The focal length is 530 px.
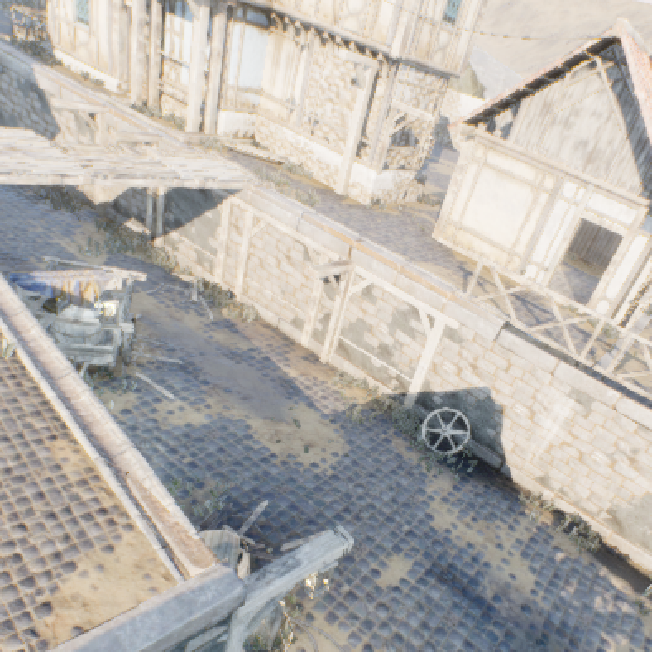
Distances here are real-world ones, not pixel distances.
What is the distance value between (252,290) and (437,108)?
8685 mm

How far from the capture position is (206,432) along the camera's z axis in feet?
37.0

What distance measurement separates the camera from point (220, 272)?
55.2 feet

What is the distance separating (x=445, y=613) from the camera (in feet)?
27.6

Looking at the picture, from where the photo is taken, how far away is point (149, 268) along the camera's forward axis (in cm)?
1729

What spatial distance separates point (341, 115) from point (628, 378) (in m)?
11.6

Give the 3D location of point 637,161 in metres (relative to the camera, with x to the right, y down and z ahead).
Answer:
(7.27, -3.78, 12.10)

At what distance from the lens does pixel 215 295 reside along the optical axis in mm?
16393

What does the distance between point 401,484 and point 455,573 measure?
237 centimetres

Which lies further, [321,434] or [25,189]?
[25,189]

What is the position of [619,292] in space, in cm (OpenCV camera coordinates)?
(752, -86, 1291)

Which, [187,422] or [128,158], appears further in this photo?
[128,158]

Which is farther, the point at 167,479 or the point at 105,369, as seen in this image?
the point at 105,369

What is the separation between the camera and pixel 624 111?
12.1 metres

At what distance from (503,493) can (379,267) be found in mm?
6175

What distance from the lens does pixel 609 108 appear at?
12.3 metres

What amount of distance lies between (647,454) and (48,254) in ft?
53.8

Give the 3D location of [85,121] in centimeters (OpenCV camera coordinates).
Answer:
(-750, -631, 1940)

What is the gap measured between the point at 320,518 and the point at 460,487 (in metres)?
3.57

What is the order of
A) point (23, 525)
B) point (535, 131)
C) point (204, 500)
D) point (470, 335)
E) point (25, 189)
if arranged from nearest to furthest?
point (23, 525) → point (204, 500) → point (470, 335) → point (535, 131) → point (25, 189)

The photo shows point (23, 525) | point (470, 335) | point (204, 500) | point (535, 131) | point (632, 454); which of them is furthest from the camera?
point (535, 131)

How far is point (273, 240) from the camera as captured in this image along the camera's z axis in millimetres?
15313

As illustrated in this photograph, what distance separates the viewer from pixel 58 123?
66.9 feet
